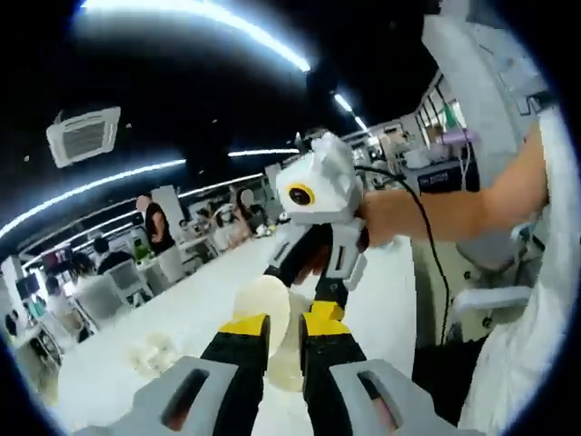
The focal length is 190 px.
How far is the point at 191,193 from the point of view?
496.8cm

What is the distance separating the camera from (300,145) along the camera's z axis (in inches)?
73.27

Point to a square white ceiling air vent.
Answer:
(83, 135)

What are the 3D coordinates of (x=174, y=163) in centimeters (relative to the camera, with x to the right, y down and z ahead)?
(-246.5, -138.3, 350.2)

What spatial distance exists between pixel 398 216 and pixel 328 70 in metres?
3.276

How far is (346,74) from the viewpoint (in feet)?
8.121

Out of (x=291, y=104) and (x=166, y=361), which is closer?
(x=166, y=361)

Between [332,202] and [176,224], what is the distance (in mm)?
5350

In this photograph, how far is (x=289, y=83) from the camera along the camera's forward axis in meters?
2.424

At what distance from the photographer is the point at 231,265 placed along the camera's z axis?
101.9cm

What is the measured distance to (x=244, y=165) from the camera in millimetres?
5290

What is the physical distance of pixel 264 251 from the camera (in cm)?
106.4

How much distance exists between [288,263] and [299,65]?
2648mm

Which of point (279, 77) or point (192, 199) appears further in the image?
point (192, 199)

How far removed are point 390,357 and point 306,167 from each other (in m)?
0.313

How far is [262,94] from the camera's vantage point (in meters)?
2.540

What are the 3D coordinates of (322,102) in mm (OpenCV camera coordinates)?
(732, -2633, 3375)

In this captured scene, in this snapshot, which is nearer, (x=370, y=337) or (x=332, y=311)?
(x=332, y=311)
